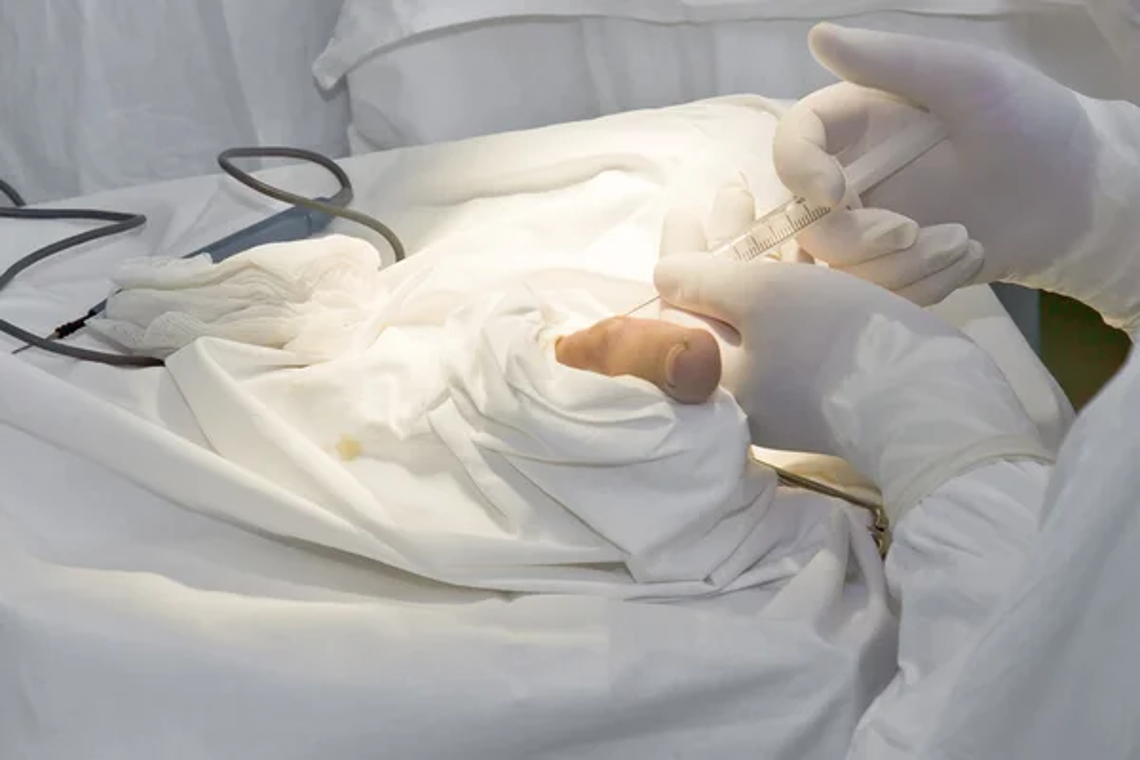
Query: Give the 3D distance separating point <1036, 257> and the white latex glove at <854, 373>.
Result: 128 millimeters
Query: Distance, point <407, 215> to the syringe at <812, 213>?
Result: 266 millimeters
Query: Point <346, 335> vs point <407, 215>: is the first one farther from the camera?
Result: No
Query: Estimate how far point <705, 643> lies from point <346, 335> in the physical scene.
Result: 230 millimeters
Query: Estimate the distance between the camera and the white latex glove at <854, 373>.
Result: 738 millimeters
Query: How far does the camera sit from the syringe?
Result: 793 millimeters
